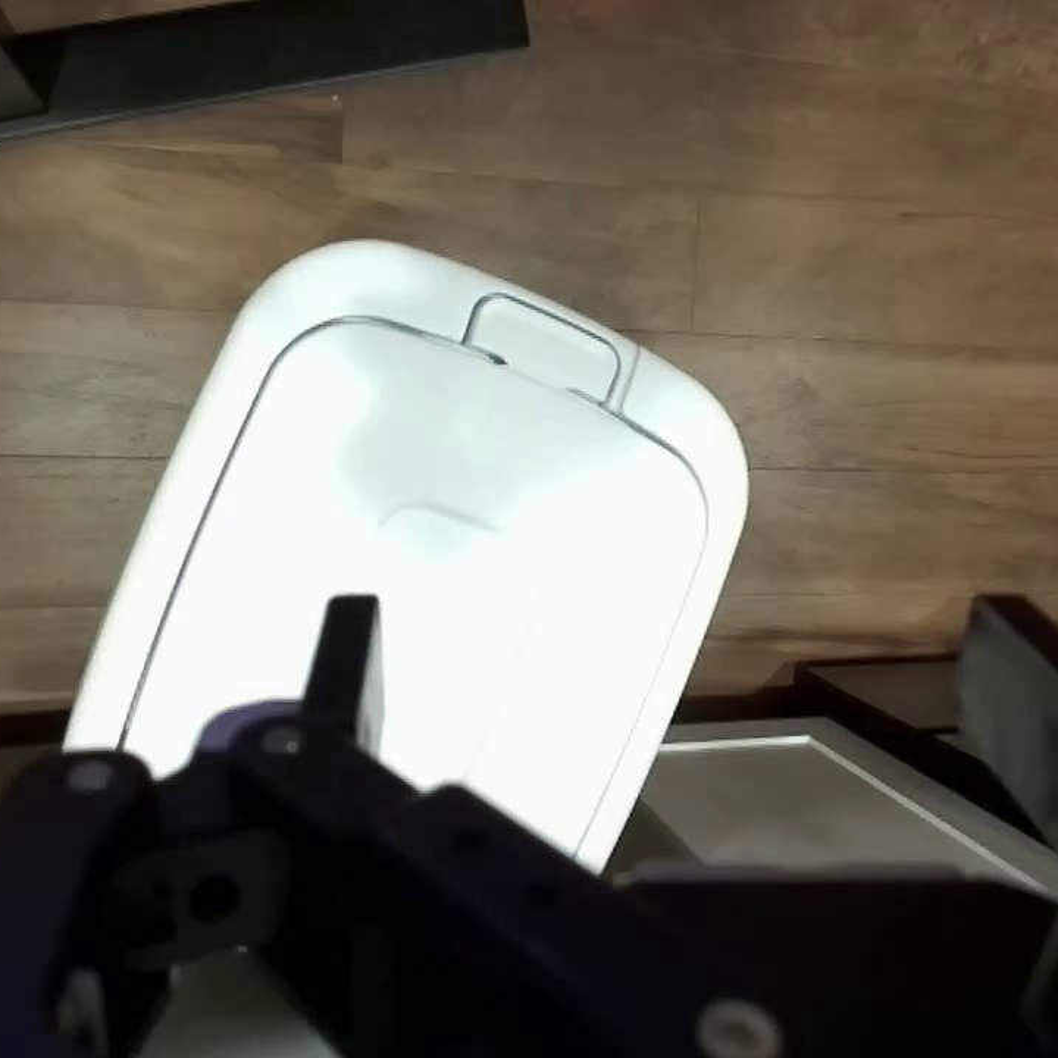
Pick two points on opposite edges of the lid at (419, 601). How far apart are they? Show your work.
True span ≈ 26.6 cm
Opposite edges: (205, 518), (647, 691)
Span in the image = √((647 − 205)² + (691 − 518)²) = 475 px
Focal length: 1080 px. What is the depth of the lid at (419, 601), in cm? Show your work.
Distance = focal length × true span ÷ span in the image = 1080 × 26.6 ÷ 475 = 60.5 cm
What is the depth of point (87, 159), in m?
1.038
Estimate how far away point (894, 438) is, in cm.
128.3
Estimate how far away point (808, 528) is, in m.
1.276
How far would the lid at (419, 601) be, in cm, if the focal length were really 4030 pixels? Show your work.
Distance = focal length × true span ÷ span in the image = 4030 × 26.6 ÷ 475 = 225.7 cm
